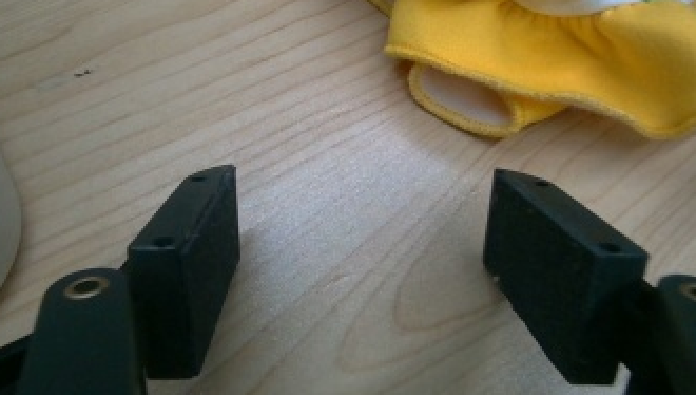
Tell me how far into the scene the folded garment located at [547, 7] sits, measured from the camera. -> 120 millimetres
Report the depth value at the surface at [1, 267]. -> 95 millimetres
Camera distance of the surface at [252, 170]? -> 118 millimetres
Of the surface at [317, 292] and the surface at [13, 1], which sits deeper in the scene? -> the surface at [13, 1]
